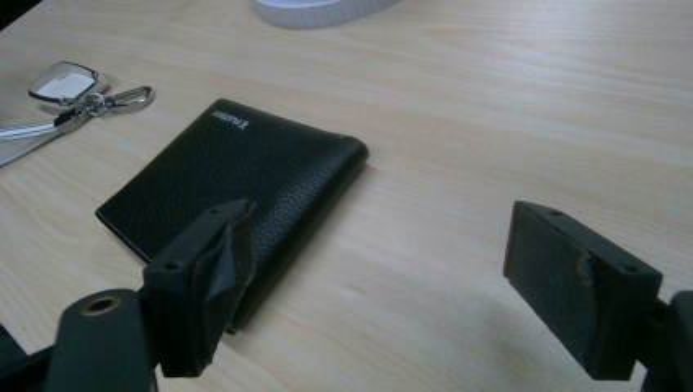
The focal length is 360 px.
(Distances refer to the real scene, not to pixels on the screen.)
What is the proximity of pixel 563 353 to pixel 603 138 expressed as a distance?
9.4 cm

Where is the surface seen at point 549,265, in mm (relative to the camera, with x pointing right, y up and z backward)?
(47, -16, -81)

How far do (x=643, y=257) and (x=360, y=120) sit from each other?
0.14 m

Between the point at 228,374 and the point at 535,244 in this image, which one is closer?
the point at 535,244

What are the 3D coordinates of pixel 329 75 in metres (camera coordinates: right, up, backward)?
(-0.010, 0.075, -0.224)

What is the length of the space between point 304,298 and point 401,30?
178 mm

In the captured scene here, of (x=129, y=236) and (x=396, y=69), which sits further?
(x=396, y=69)

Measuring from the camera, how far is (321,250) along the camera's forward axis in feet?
0.52

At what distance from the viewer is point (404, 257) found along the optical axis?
14.8cm

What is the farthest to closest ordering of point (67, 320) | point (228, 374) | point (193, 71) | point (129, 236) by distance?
point (193, 71) → point (129, 236) → point (228, 374) → point (67, 320)

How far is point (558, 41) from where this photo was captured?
0.620 ft

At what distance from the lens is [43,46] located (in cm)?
37.5

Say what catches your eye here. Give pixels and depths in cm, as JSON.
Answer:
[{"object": "silver-edged white key fob", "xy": [64, 82], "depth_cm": 28.5}, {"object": "black leather wallet", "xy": [236, 175], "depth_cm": 17.9}]

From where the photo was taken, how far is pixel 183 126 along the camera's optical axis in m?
0.23

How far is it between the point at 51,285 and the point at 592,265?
0.800 feet

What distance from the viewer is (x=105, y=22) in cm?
36.6

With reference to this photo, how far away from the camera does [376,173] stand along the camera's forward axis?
174mm

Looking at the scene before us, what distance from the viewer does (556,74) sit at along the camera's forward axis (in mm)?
178
